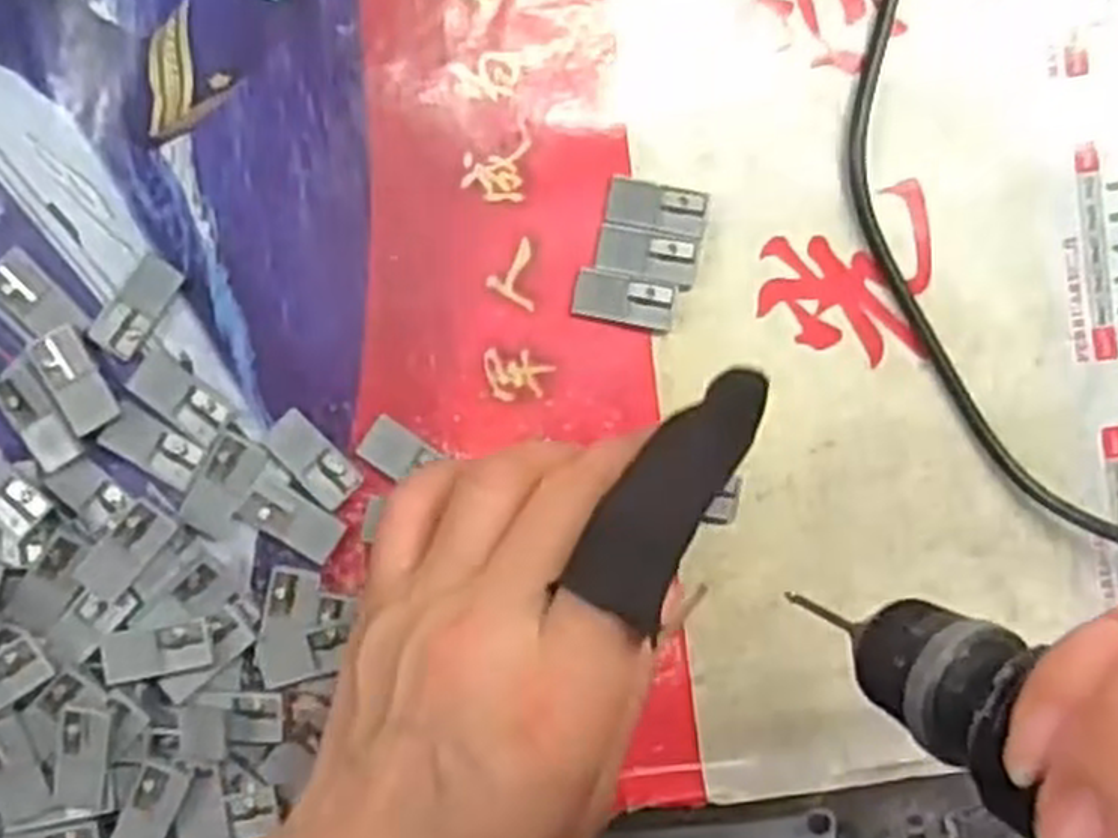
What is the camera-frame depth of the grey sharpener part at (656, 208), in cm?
31.8
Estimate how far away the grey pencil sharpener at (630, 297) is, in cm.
31.8
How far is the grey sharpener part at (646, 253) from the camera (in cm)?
31.8
